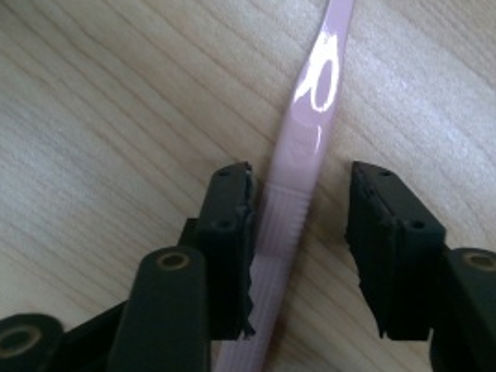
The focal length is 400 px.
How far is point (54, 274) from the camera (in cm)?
11.8
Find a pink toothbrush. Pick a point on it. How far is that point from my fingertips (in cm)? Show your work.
Where the fingertips would meet: pixel (297, 195), depth ≈ 11.2 cm
Pink toothbrush: pixel (295, 167), depth ≈ 10.9 cm
Ahead = object depth - fingertip depth = 10.9 - 11.2 = -0.3 cm
Right of the fingertips ≈ -0.1 cm
Down from the fingertips ≈ -0.8 cm
Straight-line distance = √(ahead² + right² + down²) = √((-0.3)² + (-0.1)² + (-0.8)²) = 0.9 cm
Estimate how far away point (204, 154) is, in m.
0.112
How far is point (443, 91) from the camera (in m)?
0.106
